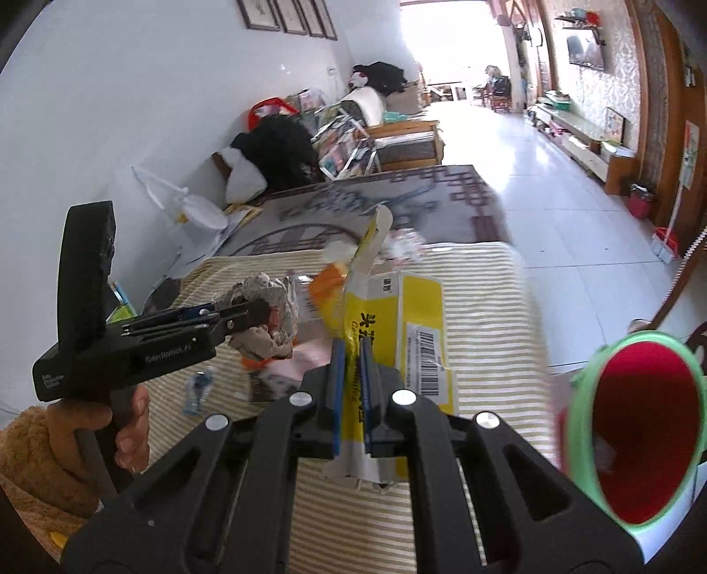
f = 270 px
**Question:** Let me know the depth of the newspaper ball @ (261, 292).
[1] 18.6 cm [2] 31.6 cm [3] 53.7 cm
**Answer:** [1] 18.6 cm

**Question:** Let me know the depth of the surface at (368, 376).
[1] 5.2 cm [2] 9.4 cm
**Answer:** [2] 9.4 cm

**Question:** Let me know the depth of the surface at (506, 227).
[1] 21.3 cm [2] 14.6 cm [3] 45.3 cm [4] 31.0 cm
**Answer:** [3] 45.3 cm

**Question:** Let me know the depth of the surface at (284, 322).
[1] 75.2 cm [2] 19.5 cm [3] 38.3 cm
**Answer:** [2] 19.5 cm

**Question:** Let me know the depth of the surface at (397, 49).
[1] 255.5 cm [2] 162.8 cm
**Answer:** [1] 255.5 cm

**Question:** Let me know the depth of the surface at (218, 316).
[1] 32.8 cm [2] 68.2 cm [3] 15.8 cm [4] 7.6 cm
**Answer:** [3] 15.8 cm

